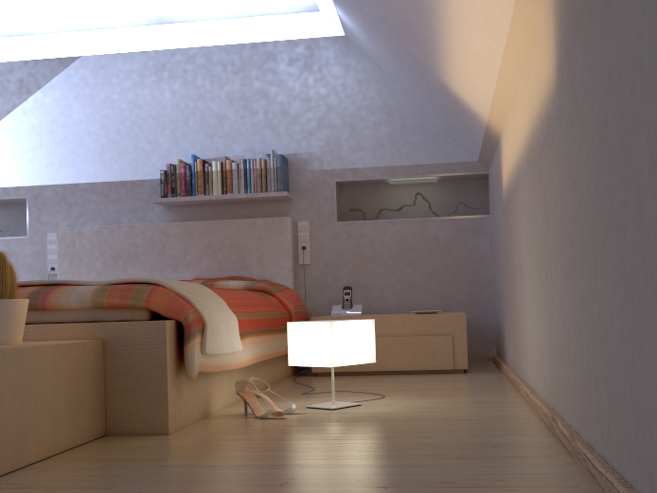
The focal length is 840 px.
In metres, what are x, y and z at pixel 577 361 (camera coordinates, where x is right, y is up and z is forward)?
(0.61, -0.28, 2.06)

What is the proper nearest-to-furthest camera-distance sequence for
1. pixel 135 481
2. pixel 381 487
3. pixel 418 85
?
pixel 381 487 → pixel 135 481 → pixel 418 85

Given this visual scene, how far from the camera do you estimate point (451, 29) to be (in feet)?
11.5

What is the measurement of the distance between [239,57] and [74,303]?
339cm

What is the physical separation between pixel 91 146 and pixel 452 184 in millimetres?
2534

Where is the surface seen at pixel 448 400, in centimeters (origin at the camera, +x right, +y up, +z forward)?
(47, -61, 329)

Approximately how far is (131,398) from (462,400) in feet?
4.34

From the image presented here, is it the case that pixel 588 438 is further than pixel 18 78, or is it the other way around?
pixel 18 78

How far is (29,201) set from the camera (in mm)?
5956

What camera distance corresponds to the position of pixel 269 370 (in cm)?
412

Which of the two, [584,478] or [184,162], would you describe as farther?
[184,162]

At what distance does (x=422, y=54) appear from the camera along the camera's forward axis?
14.1 feet

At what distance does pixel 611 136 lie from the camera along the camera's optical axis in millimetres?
1578

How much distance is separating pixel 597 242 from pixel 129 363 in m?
1.53

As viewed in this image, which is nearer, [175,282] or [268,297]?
[175,282]

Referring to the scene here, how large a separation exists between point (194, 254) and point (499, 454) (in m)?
3.84

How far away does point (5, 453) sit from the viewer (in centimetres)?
203

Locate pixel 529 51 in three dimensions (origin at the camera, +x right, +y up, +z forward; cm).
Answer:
(69, 66, 291)

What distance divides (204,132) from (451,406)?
10.8 feet

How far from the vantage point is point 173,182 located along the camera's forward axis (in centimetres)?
561

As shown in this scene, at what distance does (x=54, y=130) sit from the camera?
5.96m

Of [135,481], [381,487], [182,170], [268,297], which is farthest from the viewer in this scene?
[182,170]

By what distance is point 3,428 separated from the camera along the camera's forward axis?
2.03 metres
